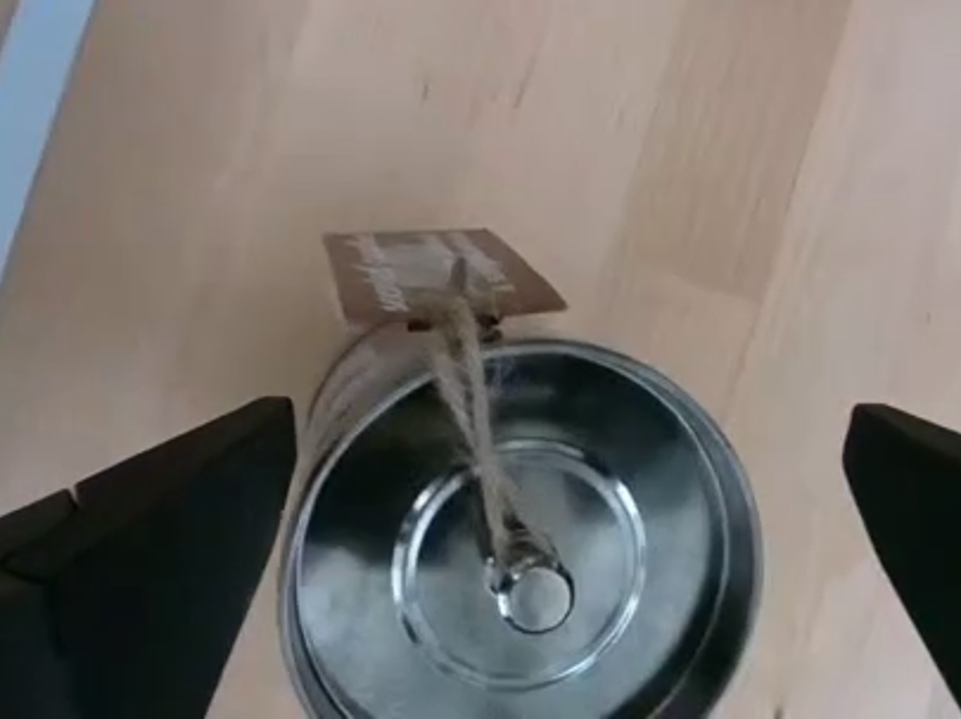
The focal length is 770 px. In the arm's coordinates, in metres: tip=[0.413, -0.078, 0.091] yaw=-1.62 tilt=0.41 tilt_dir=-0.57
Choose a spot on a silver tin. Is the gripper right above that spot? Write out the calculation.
Silver tin: pixel (520, 518)
Where the gripper would land: (540, 418)
Offset right in the image ≈ -0.004 m
Offset up in the image ≈ -0.014 m
Image right, in the arm's axes = (cos(yaw), sin(yaw)) = (cos(-1.62), sin(-1.62)) = (-0.049, -0.999)
Image up, in the arm's axes = (-sin(yaw), cos(yaw)) = (0.999, -0.049)
Move = offset right × image right + offset up × image up = -0.004 × (-0.049, -0.999) + (-0.014) × (0.999, -0.049) = (-0.014, 0.005) m
Goal = tip + move = (0.413, -0.078) + (-0.014, 0.005) = (0.399, -0.073) m
Distance to move = √((-0.014)² + 0.005²) = 0.015 m
Lined up (within 0.02 m)? 0.015 < 0.02, so yes
